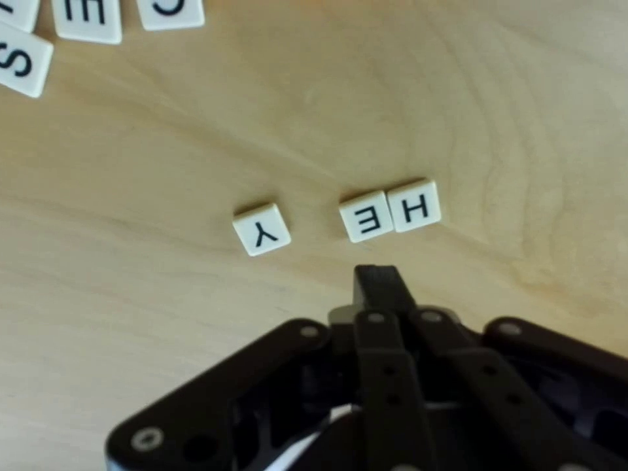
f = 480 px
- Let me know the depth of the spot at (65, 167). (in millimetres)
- In camera coordinates, the spot at (65, 167) has a depth of 172 mm.
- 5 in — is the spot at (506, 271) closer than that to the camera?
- no
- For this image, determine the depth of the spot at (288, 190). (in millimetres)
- The distance from the camera to the spot at (288, 190) is 186 mm.
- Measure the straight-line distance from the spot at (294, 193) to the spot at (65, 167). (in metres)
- The distance from the spot at (294, 193) to the spot at (65, 167) is 0.085 m.
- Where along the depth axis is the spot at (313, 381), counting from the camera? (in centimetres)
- The camera is separated from the spot at (313, 381) by 12.1 cm.
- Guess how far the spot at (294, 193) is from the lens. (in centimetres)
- The range from the camera to the spot at (294, 193) is 18.7 cm.
